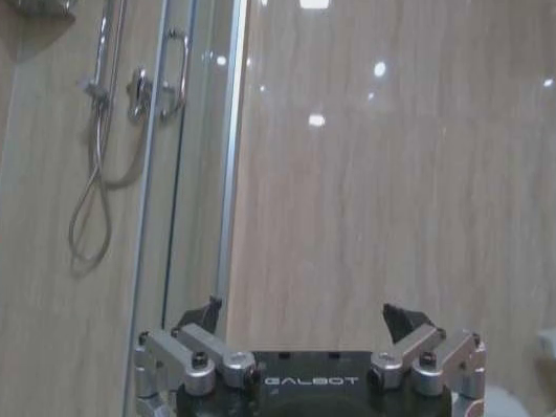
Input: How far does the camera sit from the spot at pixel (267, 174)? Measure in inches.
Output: The depth is 43.6in.
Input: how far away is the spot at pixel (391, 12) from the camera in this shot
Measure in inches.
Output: Estimated at 44.6in.
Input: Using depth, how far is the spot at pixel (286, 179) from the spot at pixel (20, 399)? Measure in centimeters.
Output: Looks like 93.7cm.
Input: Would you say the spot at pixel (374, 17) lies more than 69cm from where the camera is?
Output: Yep.
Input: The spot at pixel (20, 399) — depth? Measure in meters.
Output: Close to 1.038m.
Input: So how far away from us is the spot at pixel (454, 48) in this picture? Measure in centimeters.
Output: About 108.6cm.
